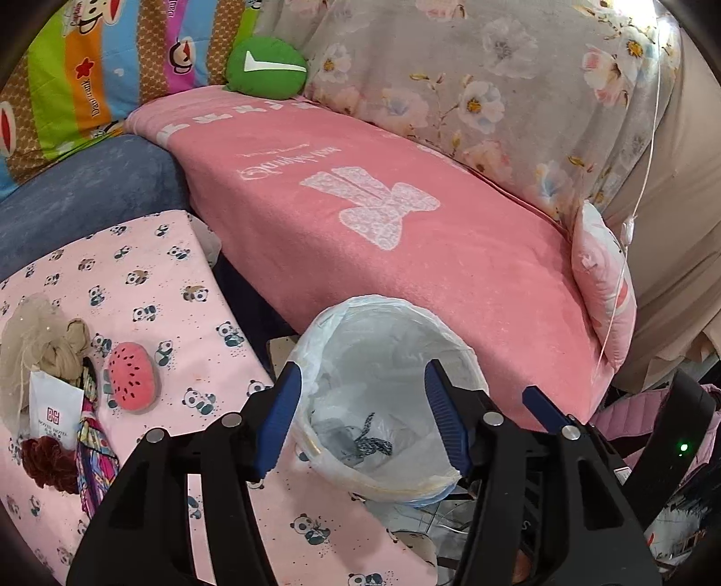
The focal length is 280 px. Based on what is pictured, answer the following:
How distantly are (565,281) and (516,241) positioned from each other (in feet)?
0.540

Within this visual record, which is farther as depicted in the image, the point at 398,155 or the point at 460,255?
the point at 398,155

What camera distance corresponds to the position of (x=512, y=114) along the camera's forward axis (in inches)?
24.92

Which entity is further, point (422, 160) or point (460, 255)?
point (422, 160)

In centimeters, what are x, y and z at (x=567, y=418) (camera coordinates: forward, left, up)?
(15.0, -15.5, -9.4)

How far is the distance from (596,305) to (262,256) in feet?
2.557

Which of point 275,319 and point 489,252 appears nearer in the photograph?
point 489,252

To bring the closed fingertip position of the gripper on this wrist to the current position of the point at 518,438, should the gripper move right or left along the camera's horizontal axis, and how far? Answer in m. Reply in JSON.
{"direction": "right", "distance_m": 0.048}

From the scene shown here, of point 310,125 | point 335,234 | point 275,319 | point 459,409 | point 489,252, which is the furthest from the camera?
point 310,125

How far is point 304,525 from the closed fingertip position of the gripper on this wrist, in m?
0.194

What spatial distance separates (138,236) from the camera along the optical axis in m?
0.335

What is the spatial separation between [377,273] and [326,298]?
0.345ft

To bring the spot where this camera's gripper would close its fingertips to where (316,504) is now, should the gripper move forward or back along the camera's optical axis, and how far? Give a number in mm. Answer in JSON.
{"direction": "forward", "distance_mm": 72}

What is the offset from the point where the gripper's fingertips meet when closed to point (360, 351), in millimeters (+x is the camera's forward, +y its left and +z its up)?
(307, 1, -59)

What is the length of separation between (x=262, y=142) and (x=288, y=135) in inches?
3.64

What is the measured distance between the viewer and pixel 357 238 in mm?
411

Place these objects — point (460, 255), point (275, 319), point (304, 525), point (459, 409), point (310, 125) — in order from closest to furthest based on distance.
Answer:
point (459, 409) → point (304, 525) → point (460, 255) → point (275, 319) → point (310, 125)

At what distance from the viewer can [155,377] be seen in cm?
21.3

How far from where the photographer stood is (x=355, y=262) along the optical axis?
15.78 inches

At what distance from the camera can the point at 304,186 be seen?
45.9 centimetres

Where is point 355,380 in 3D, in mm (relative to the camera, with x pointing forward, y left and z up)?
(487, 11, -158)

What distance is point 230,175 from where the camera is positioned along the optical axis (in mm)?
450

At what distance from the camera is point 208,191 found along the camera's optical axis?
50.5 cm

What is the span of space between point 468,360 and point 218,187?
54.4 cm

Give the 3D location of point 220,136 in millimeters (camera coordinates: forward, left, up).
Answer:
(527, 338, 375)

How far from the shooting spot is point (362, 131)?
2.672 feet

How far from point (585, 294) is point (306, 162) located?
0.739m
